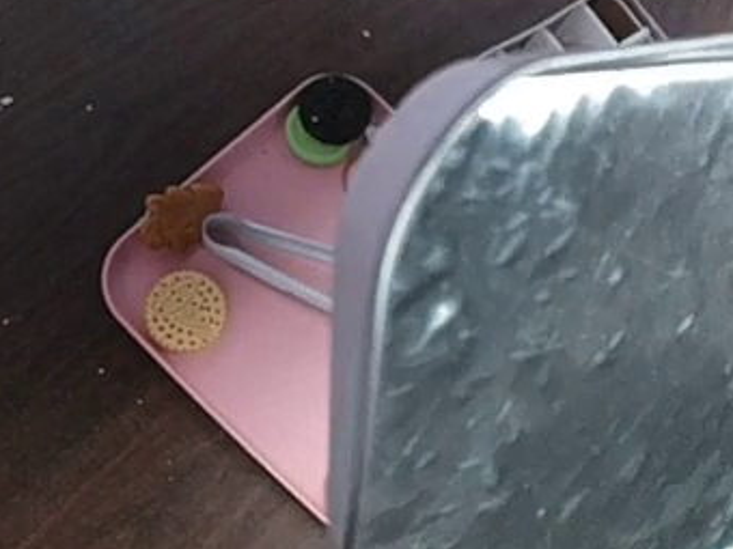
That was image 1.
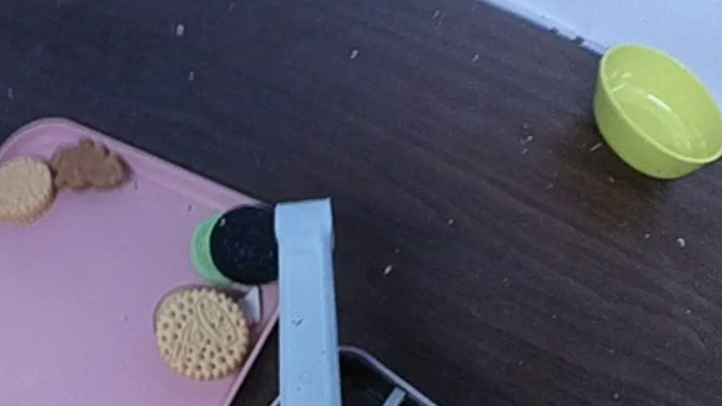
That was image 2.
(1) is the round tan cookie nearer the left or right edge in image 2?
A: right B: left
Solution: B
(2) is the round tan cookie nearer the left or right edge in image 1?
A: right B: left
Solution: B
